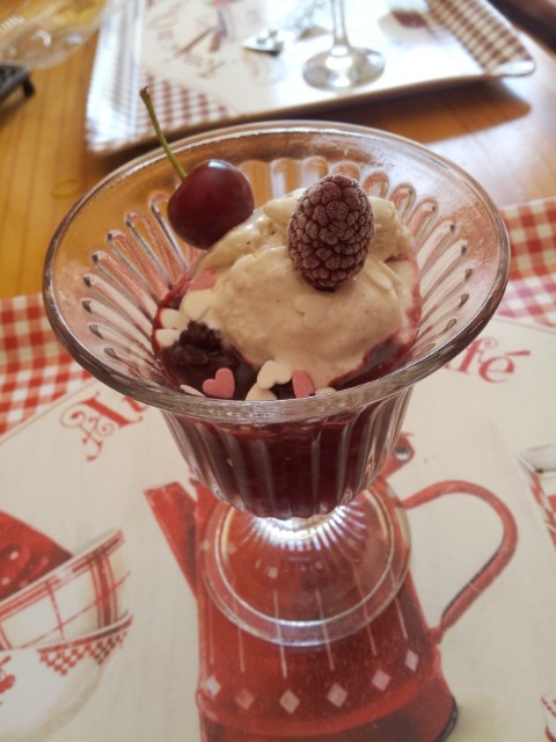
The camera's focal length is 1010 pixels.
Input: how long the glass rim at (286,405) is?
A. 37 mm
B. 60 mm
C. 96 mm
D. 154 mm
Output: C
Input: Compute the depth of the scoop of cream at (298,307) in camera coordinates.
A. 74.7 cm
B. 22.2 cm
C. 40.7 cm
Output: B
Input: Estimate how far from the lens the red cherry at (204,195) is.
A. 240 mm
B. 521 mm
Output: A
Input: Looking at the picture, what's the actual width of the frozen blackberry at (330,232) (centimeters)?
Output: 1.8 cm.
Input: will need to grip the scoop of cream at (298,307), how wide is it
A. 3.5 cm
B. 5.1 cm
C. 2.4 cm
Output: B
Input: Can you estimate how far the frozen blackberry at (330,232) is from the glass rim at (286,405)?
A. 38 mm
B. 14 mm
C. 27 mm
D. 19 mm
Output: A
